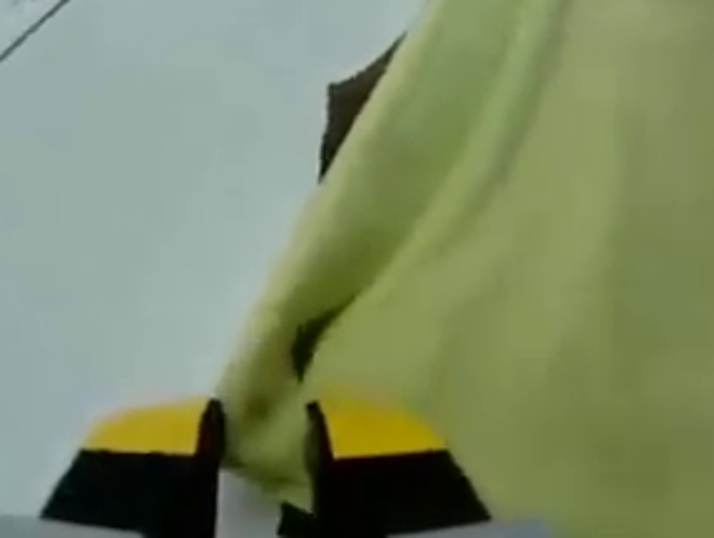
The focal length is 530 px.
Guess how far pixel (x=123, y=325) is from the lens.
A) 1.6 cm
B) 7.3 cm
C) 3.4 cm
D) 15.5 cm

D

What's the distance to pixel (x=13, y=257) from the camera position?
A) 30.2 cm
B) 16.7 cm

B

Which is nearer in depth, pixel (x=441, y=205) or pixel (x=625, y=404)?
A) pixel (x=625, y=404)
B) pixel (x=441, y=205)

A

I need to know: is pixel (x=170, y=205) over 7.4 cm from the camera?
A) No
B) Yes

B

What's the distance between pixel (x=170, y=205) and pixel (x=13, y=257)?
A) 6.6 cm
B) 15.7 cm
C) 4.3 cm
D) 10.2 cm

A

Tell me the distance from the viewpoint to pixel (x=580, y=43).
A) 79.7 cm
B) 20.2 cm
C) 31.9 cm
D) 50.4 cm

B

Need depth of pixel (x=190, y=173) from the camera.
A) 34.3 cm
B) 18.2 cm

B

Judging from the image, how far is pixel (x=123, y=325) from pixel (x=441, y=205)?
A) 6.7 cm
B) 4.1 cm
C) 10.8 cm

C

